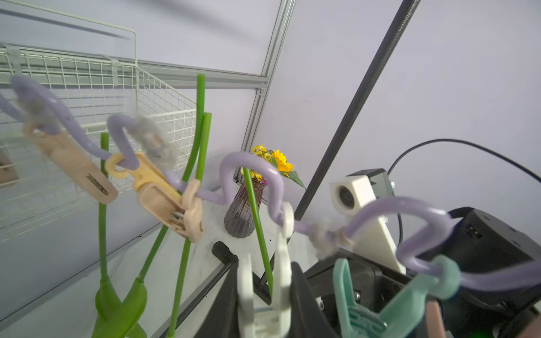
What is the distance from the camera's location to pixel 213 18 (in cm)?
39.4

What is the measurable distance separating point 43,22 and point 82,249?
377mm

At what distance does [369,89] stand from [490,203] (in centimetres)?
52.4

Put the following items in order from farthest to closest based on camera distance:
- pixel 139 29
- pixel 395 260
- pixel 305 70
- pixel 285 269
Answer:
pixel 305 70 > pixel 139 29 > pixel 395 260 > pixel 285 269

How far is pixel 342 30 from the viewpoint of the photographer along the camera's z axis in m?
0.523

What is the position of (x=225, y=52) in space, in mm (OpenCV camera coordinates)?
(-99, -263, 467)

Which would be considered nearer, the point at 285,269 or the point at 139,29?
the point at 285,269

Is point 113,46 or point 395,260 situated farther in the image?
point 113,46

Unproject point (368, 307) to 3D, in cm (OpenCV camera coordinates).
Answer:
(8.0, 10.3, 14.7)

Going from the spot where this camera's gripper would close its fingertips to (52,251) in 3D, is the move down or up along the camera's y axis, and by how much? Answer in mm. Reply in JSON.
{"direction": "down", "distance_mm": 92}

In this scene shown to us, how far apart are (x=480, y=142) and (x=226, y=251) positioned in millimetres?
680

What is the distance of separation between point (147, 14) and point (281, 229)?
1.232 feet

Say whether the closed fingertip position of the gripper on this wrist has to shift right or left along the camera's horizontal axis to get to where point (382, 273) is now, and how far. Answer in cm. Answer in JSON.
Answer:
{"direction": "right", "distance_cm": 10.1}

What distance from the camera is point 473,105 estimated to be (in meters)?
0.443

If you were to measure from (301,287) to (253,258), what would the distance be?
515 millimetres

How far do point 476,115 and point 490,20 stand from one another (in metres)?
0.181

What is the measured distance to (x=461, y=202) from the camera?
19.84 inches

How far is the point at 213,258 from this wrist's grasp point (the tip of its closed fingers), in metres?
0.473

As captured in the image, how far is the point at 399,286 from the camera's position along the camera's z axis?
14.8 cm

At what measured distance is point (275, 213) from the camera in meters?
0.087

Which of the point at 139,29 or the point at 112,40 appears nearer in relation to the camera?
the point at 112,40

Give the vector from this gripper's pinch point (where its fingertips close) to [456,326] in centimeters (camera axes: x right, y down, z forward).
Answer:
(17.4, 8.6, 7.7)

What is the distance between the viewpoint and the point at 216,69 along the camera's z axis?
0.463m

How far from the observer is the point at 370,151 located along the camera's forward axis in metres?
0.576

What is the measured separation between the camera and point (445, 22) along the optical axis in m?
0.426

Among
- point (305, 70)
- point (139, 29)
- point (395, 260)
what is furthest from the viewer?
point (305, 70)

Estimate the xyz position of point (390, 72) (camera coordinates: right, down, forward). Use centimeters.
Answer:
(32.7, -23.3, 50.0)
